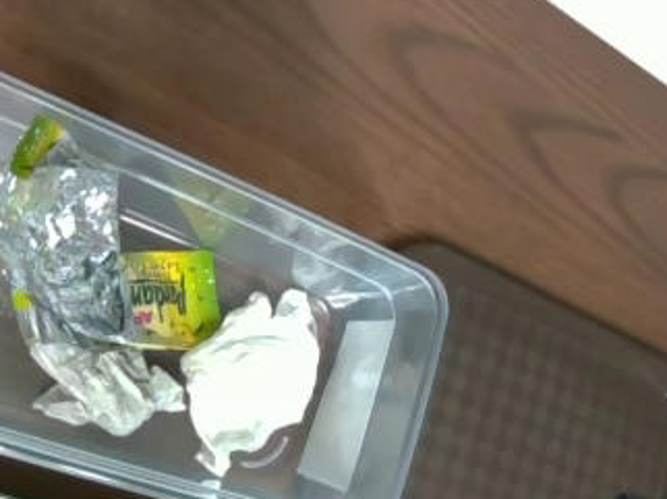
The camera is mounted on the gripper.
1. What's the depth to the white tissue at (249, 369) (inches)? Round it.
14 in
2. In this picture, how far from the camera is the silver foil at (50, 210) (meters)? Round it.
0.28 m
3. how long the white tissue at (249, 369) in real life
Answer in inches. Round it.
4 in
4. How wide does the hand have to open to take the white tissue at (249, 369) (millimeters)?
63 mm
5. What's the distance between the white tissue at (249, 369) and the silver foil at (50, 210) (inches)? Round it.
5 in
